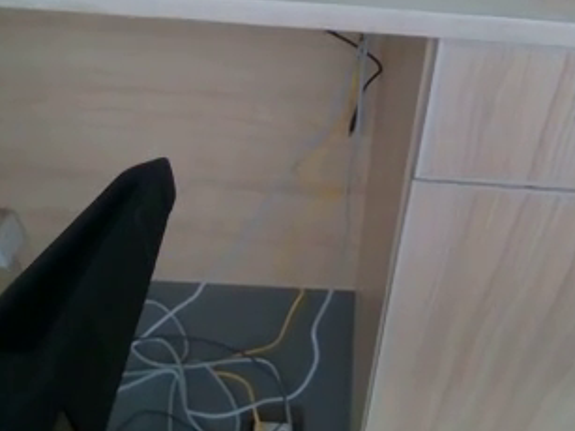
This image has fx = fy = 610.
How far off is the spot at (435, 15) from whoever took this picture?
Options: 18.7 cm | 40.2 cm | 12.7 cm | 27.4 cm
40.2 cm

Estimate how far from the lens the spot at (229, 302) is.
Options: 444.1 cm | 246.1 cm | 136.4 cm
136.4 cm

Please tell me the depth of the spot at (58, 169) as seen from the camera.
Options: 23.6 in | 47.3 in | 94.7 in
47.3 in

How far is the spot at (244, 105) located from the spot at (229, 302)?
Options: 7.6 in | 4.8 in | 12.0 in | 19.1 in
19.1 in

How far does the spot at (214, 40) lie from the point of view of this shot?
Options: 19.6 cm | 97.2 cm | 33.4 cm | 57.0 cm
97.2 cm

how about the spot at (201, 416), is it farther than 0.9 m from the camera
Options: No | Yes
Yes

